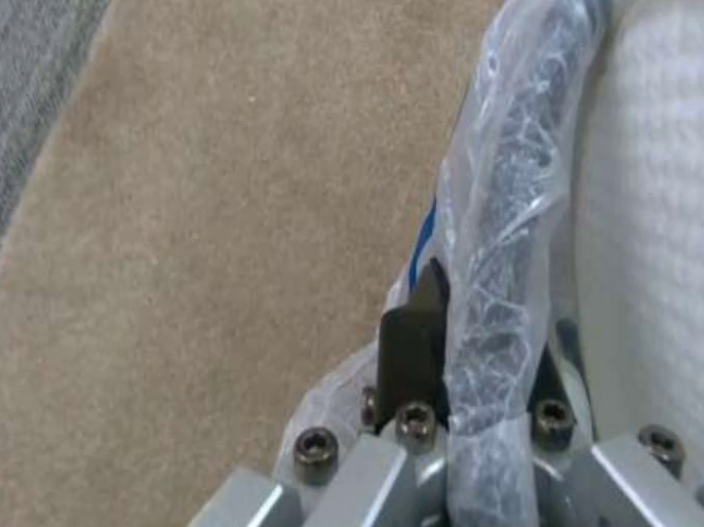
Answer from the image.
Query: Say the depth of point [459, 26]. A rough figure will do. Tell me briefly.
Result: 492 millimeters or so.
Query: At what distance from the camera does point [51, 239] appear? A rough figure will do. Answer in a sentence.
Result: I'd estimate 408 millimeters.
Query: I'd like the distance from the camera to point [387, 14]. A rough figure will do. Tell me briefly.
Result: Roughly 494 millimeters.
Query: If I drew a straight line from point [51, 239] to point [222, 75], how long would it be? A rough figure will do. Tell me briefly.
Result: Somewhere around 171 millimeters.
Query: Depth of point [222, 75] from the viewer? A rough figure will do. Tell me briefly.
Result: Maybe 465 millimeters.
